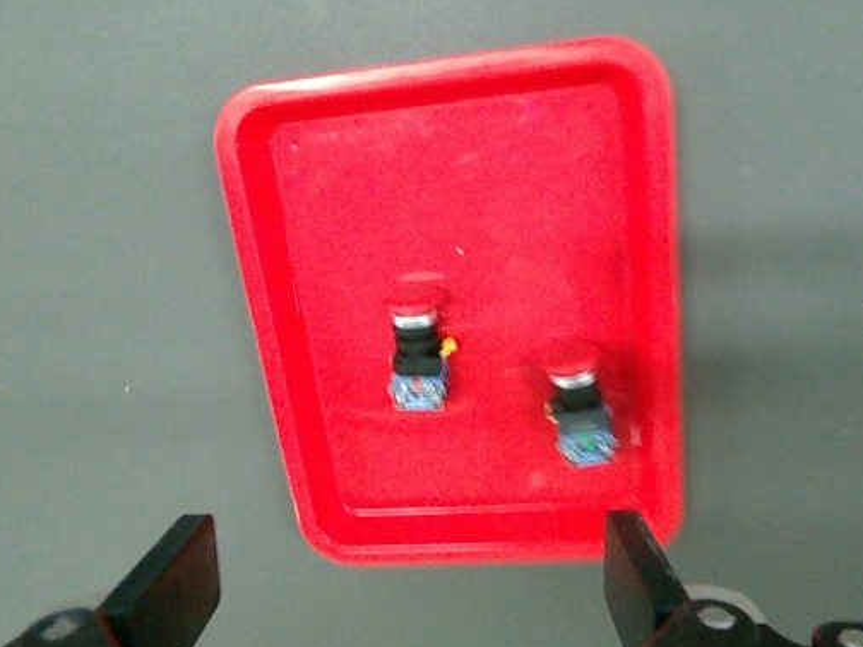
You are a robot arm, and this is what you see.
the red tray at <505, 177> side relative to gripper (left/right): Right.
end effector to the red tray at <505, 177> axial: 0.259 metres.
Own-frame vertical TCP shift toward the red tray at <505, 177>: Up.
